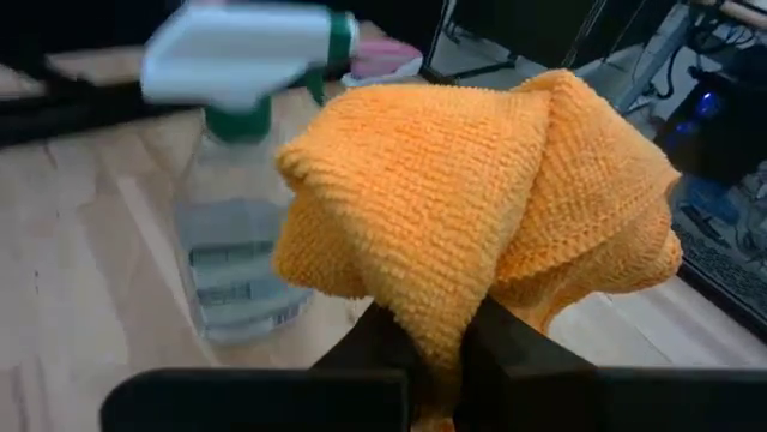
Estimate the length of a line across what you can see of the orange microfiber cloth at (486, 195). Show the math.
Real size ~ 8.1 cm
Opposite edges: (316, 288), (625, 121)
Apparent size = sqrt((625 - 316)**2 + (288 - 121)**2) = 351 px
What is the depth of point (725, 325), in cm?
46.9
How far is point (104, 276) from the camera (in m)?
0.361
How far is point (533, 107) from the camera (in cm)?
8.8
